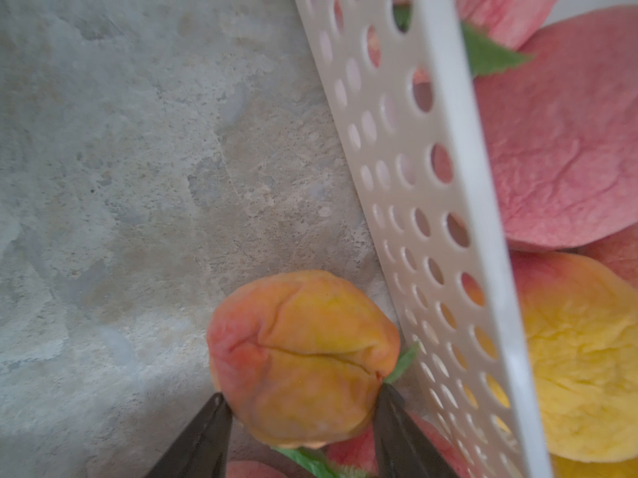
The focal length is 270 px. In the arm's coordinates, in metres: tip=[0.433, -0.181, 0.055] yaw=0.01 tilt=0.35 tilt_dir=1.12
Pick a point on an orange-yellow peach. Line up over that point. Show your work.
Orange-yellow peach: at (303, 342)
Where the gripper would land: (306, 399)
Error right in the picture ≈ -0.002 m
Error up in the picture ≈ 0.024 m
Picture right, in the arm's axes = (cos(yaw), sin(yaw)) = (cos(0.01), sin(0.01)) = (1.000, 0.010)
Picture up, in the arm's axes = (-sin(yaw), cos(yaw)) = (-0.010, 1.000)
Move = error right · picture right + error up · picture up = -0.002 · (1.000, 0.010) + 0.024 · (-0.010, 1.000) = (-0.002, 0.024) m
Target = tip + move = (0.433, -0.181) + (-0.002, 0.024) = (0.431, -0.157) m
Distance to move = √((-0.002)² + 0.024²) = 0.024 m
Lined up before the move (within 0.02 m)? 0.024 ≥ 0.02, so no
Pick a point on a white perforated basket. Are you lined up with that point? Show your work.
White perforated basket: at (433, 220)
Where the gripper would land: (306, 399)
Error right in the picture ≈ 0.028 m
Error up in the picture ≈ 0.061 m
Picture right, in the arm's axes = (cos(yaw), sin(yaw)) = (cos(0.01), sin(0.01)) = (1.000, 0.010)
Picture up, in the arm's axes = (-sin(yaw), cos(yaw)) = (-0.010, 1.000)
Move = error right · picture right + error up · picture up = 0.028 · (1.000, 0.010) + 0.061 · (-0.010, 1.000) = (0.027, 0.061) m
Target = tip + move = (0.433, -0.181) + (0.027, 0.061) = (0.460, -0.120) m
Distance to move = √(0.027² + 0.061²) = 0.067 m
Lined up (within 0.02 m)? 0.067 ≥ 0.02, so no
